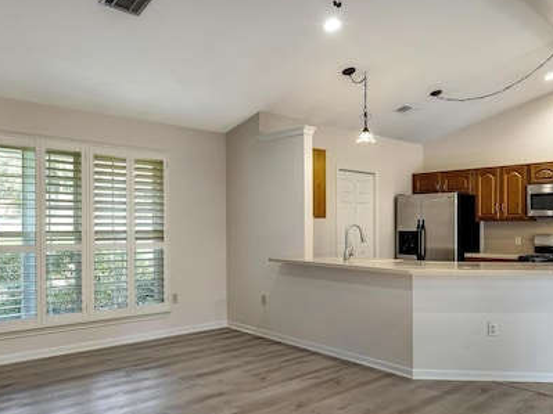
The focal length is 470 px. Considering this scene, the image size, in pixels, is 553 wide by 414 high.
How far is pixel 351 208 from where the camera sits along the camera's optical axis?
6718mm

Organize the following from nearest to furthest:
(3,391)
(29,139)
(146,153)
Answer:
(3,391), (29,139), (146,153)

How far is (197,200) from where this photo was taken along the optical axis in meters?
5.85

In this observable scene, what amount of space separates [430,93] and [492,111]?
1.39 metres

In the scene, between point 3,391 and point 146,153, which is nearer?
point 3,391

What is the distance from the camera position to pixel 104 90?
461 cm

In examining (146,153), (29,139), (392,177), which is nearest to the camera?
(29,139)

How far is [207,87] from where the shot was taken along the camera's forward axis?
487 centimetres

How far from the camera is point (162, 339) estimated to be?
530 centimetres

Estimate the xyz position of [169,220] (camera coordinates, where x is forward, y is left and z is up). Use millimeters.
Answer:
(5540, 1263, -167)

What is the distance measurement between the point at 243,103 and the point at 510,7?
9.00ft

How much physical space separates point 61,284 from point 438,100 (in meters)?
5.12

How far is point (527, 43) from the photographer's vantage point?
5148 millimetres

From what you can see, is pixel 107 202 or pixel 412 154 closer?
pixel 107 202

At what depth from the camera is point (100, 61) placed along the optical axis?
4.13 metres

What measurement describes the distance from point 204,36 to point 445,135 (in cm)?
478

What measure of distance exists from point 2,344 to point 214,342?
2092mm

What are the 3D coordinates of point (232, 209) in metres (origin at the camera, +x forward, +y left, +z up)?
(6.05, 0.57, -0.04)

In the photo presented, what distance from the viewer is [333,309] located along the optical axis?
4734mm

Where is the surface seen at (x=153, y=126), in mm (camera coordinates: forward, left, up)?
(5442, 1428, 924)

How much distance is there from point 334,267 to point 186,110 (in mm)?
2387

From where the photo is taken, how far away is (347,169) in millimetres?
6618
